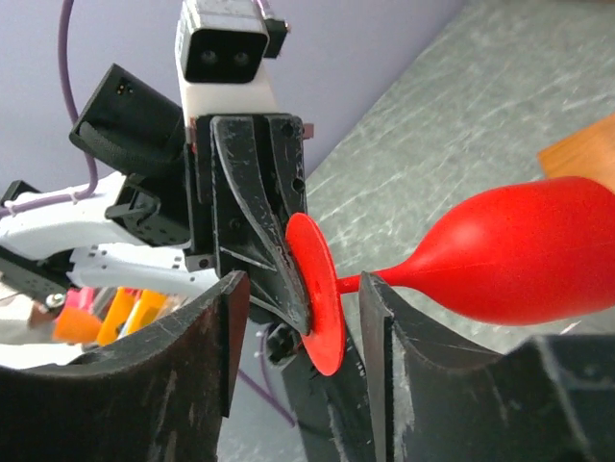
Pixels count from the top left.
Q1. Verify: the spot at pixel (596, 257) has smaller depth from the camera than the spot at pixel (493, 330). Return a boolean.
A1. true

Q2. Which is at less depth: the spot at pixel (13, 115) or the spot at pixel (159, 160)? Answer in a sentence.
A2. It looks like the spot at pixel (159, 160) is nearer.

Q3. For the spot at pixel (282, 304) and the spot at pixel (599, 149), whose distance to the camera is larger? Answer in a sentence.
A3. It would be the spot at pixel (599, 149).

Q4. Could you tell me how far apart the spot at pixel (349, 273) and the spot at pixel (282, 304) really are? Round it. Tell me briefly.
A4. approx 38 centimetres

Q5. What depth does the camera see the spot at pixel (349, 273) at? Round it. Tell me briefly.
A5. Roughly 59 centimetres from the viewpoint.

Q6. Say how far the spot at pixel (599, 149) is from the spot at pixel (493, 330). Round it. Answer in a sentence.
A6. I get 20 centimetres.

